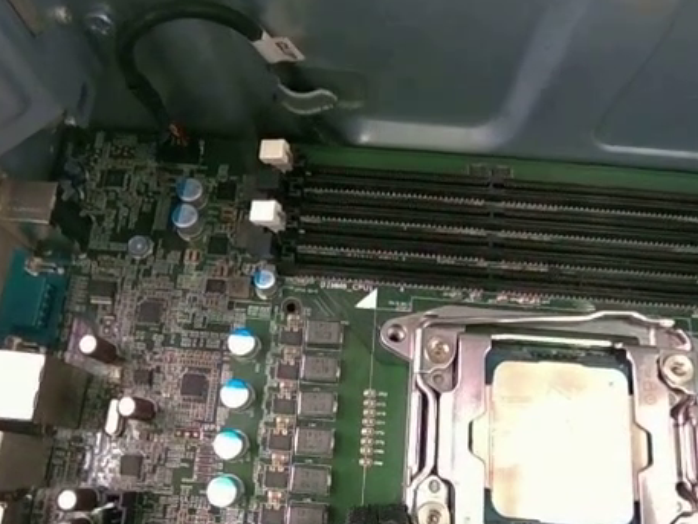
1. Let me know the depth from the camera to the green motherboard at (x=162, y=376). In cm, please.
17.7
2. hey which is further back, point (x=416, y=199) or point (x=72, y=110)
point (x=416, y=199)
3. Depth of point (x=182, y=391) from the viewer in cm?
17.5
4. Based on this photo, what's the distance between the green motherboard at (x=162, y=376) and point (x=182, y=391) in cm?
0.8
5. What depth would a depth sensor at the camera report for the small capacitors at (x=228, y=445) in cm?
16.3
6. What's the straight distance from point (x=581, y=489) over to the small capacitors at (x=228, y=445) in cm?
9.6
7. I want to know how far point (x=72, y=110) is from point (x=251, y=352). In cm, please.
7.9
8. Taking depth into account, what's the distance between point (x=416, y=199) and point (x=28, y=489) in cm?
14.1
